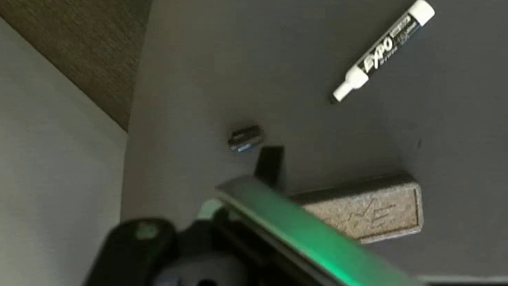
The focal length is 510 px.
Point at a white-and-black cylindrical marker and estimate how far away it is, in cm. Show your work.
Pixel: (416, 17)
Opposite edges: (334, 98), (428, 4)
Size in pixels = √((428 - 334)² + (98 - 4)²) = 133 px
Actual size ≈ 11.7 cm
Distance from the camera = focal length · actual size / size in pixels = 510 · 11.7 / 133 = 44.9 cm
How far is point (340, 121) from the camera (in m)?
0.458
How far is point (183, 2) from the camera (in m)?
0.414
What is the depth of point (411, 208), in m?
0.477
